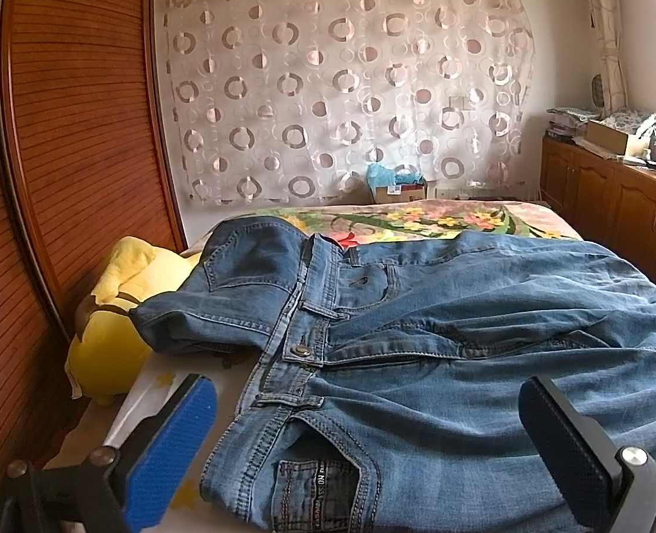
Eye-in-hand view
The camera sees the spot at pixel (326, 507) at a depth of 18.7 centimetres.
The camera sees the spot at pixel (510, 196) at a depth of 189.2 centimetres.
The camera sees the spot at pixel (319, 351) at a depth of 32.3 centimetres.
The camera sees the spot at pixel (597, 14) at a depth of 111.9 centimetres.
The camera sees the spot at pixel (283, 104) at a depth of 169.0 centimetres.
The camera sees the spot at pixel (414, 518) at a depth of 16.7 centimetres.
